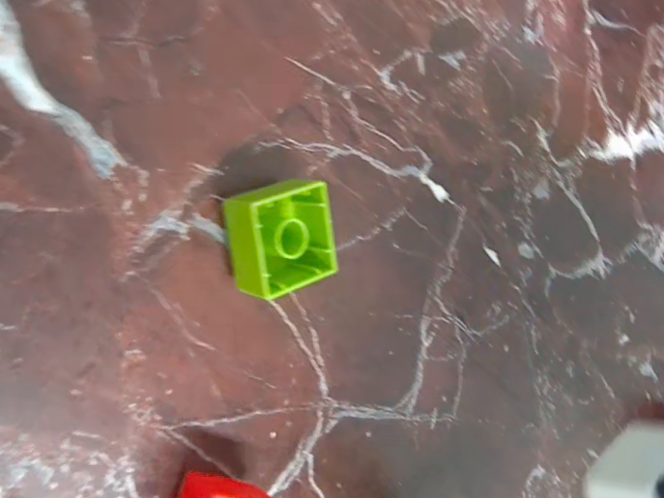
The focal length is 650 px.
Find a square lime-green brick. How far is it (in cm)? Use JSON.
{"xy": [278, 222], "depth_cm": 22.5}
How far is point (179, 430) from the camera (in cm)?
22.9
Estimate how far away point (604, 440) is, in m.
0.392
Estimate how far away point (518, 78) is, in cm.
32.8
